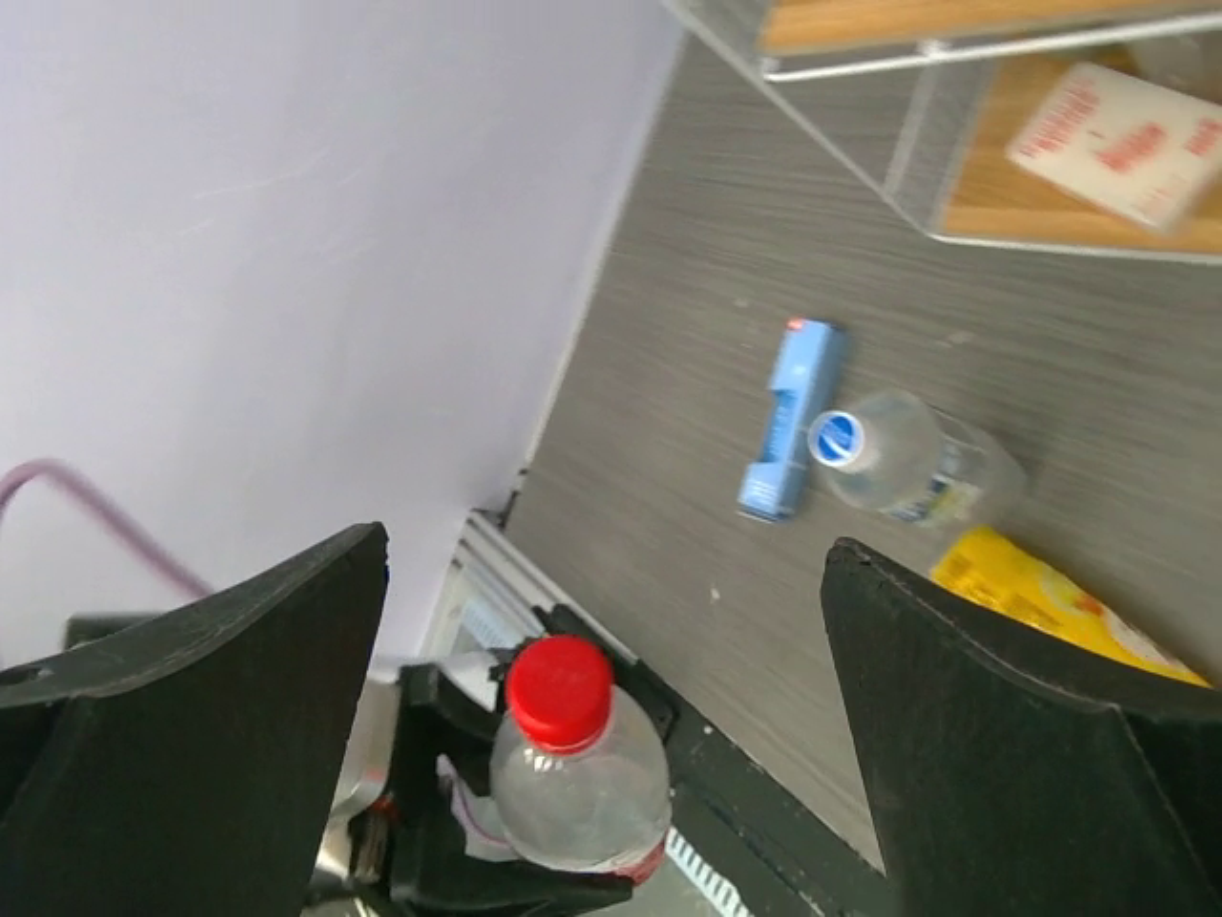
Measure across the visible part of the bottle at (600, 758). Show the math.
True size ≈ 6.4 cm
Edge pixels: (495, 743), (667, 768)
Size in the image = √((667 − 495)² + (768 − 743)²) = 174 px
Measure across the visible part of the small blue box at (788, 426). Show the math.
True size ≈ 16.5 cm
Edge pixels: (761, 519), (820, 323)
Size in the image = √((820 − 761)² + (519 − 323)²) = 205 px
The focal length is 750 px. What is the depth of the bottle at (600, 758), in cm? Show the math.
Distance = focal length × true size ÷ size in the image = 750 × 6.4 ÷ 174 = 27.6 cm
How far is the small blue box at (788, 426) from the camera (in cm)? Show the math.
Distance = focal length × true size ÷ size in the image = 750 × 16.5 ÷ 205 = 60.4 cm
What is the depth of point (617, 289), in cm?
83.2
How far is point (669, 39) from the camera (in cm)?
86.7
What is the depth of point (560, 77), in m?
0.813
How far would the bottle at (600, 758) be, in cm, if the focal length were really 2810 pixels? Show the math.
Distance = focal length × true size ÷ size in the image = 2810 × 6.4 ÷ 174 = 103.4 cm
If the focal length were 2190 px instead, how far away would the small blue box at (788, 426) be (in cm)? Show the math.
Distance = focal length × true size ÷ size in the image = 2190 × 16.5 ÷ 205 = 176.3 cm
